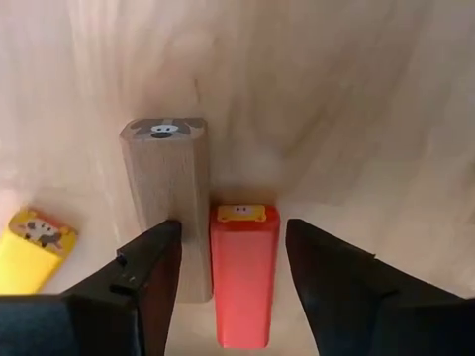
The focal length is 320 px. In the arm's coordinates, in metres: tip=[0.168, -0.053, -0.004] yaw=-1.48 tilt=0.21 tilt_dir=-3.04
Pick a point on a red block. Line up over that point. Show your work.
Red block: at (243, 272)
Where the gripper would land: (240, 236)
Gap right in the picture: about 0.001 m
Gap up in the picture: about -0.017 m
Picture right, in the arm's axes = (cos(yaw), sin(yaw)) = (cos(-1.48), sin(-1.48)) = (0.091, -0.996)
Picture up, in the arm's axes = (-sin(yaw), cos(yaw)) = (0.996, 0.091)
Move = gap right * picture right + gap up * picture up = 0.001 * (0.091, -0.996) + (-0.017) * (0.996, 0.091) = (-0.017, -0.003) m
Target = tip + move = (0.168, -0.053) + (-0.017, -0.003) = (0.151, -0.056) m
Length of the move = sqrt((-0.017)^2 + (-0.003)^2) = 0.017 m
Lined up before the move (within 0.02 m)? 0.017 < 0.02, so yes
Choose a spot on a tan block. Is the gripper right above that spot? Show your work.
Tan block: at (165, 193)
Where the gripper would land: (240, 236)
Gap right in the picture: about -0.024 m
Gap up in the picture: about 0.018 m
Picture right, in the arm's axes = (cos(yaw), sin(yaw)) = (cos(-1.48), sin(-1.48)) = (0.091, -0.996)
Picture up, in the arm's axes = (-sin(yaw), cos(yaw)) = (0.996, 0.091)
Move = gap right * picture right + gap up * picture up = -0.024 * (0.091, -0.996) + 0.018 * (0.996, 0.091) = (0.016, 0.026) m
Target = tip + move = (0.168, -0.053) + (0.016, 0.026) = (0.184, -0.027) m
Length of the move = sqrt(0.016^2 + 0.026^2) = 0.031 m
Lined up (within 0.02 m)? 0.031 >= 0.02, so no
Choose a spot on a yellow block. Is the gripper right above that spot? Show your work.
Yellow block: at (21, 258)
Where the gripper would land: (240, 236)
Gap right in the picture: about -0.084 m
Gap up in the picture: about -0.015 m
Picture right, in the arm's axes = (cos(yaw), sin(yaw)) = (cos(-1.48), sin(-1.48)) = (0.091, -0.996)
Picture up, in the arm's axes = (-sin(yaw), cos(yaw)) = (0.996, 0.091)
Move = gap right * picture right + gap up * picture up = -0.084 * (0.091, -0.996) + (-0.015) * (0.996, 0.091) = (-0.023, 0.082) m
Target = tip + move = (0.168, -0.053) + (-0.023, 0.082) = (0.145, 0.029) m
Length of the move = sqrt((-0.023)^2 + 0.082^2) = 0.085 m
Lined up (within 0.02 m)? 0.085 >= 0.02, so no
